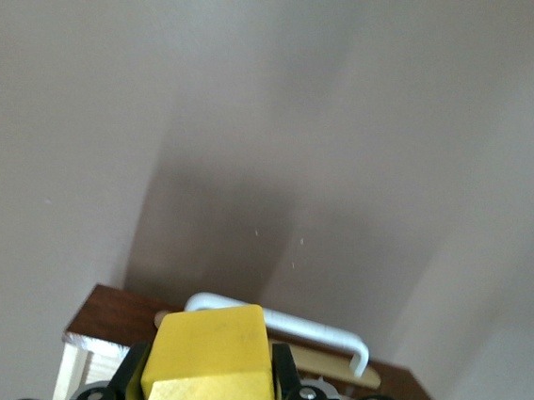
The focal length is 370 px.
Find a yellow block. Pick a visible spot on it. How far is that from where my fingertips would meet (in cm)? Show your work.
Where the fingertips would meet: pixel (210, 359), depth ≈ 16.4 cm
Yellow block: pixel (206, 381), depth ≈ 13.7 cm
Ahead = object depth − fingertip depth = 13.7 − 16.4 = -2.7 cm
Right of the fingertips ≈ 0.0 cm
Down from the fingertips ≈ -0.1 cm
Total distance = √(ahead² + right² + down²) = √((-2.7)² + 0.0² + (-0.1)²) = 2.7 cm
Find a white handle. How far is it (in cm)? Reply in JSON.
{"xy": [342, 339], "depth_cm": 31.4}
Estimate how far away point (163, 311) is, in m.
0.311
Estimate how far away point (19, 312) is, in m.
0.440
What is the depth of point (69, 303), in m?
0.439
